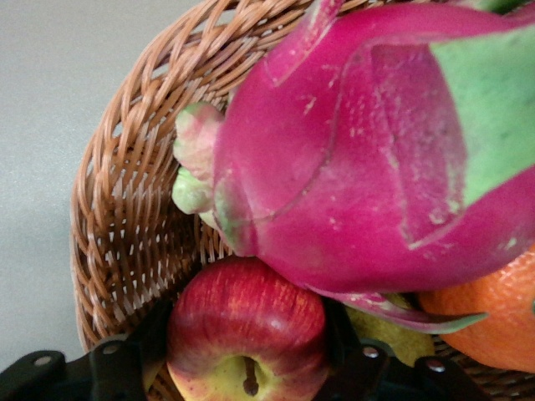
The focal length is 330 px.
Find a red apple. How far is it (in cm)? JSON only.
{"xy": [247, 330], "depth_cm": 11.6}
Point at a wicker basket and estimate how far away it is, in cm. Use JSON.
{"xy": [126, 235], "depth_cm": 13.6}
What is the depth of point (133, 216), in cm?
13.6
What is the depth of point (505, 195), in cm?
7.5
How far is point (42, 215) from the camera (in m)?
0.192
